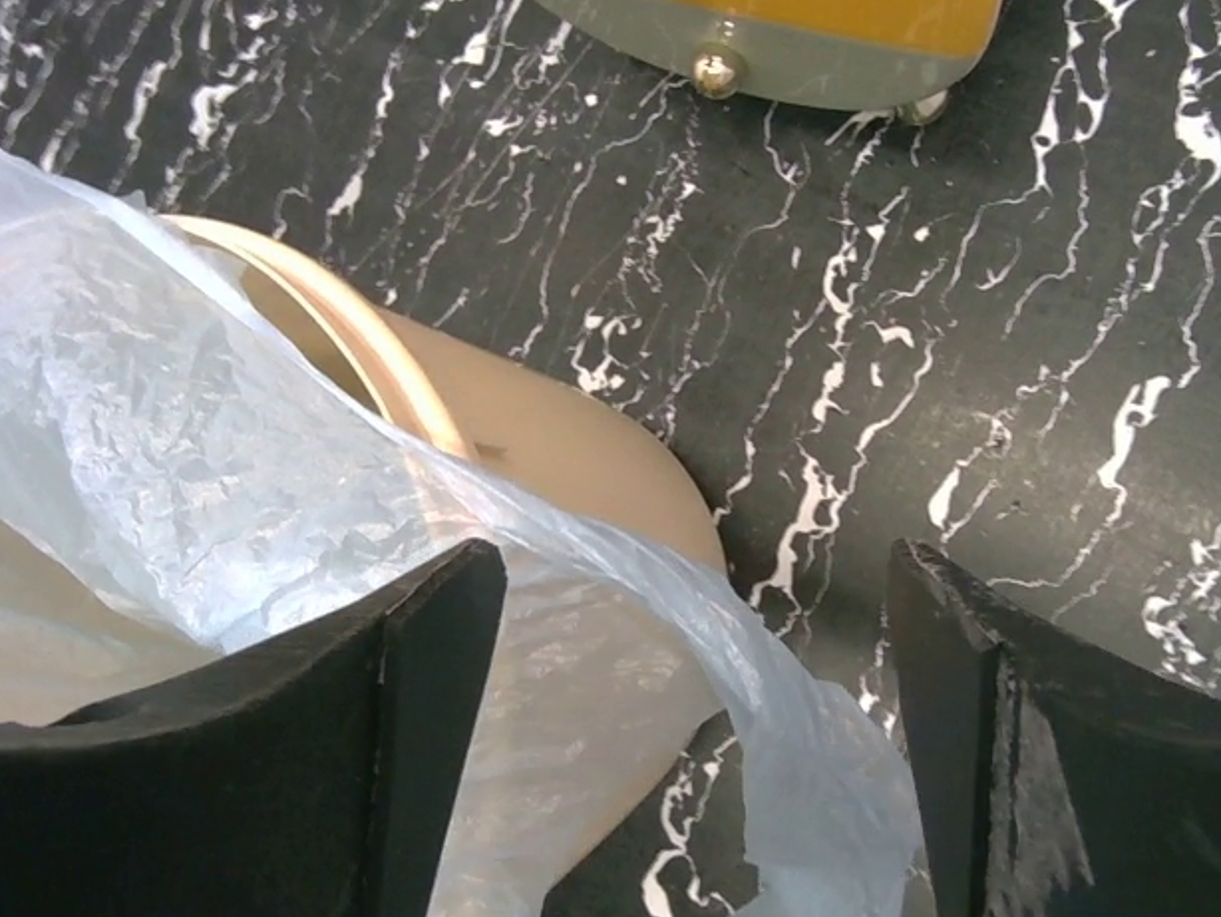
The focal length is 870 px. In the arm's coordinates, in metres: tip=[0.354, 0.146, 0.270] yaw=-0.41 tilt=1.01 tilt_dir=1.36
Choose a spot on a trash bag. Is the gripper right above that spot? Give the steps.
Trash bag: pixel (172, 438)
Spot straight below the gripper: (876, 550)
Error right in the picture ≈ -0.122 m
Error up in the picture ≈ 0.027 m
Picture right, in the arm's axes = (cos(yaw), sin(yaw)) = (cos(-0.41), sin(-0.41)) = (0.917, -0.399)
Picture up, in the arm's axes = (-sin(yaw), cos(yaw)) = (0.399, 0.917)
Move = error right × picture right + error up × picture up = -0.122 × (0.917, -0.399) + 0.027 × (0.399, 0.917) = (-0.101, 0.073) m
New position = tip + move = (0.354, 0.146) + (-0.101, 0.073) = (0.253, 0.219) m
Length of the move = √((-0.101)² + 0.073²) = 0.125 m
Lined up (within 0.02 m)? 0.125 ≥ 0.02, so no
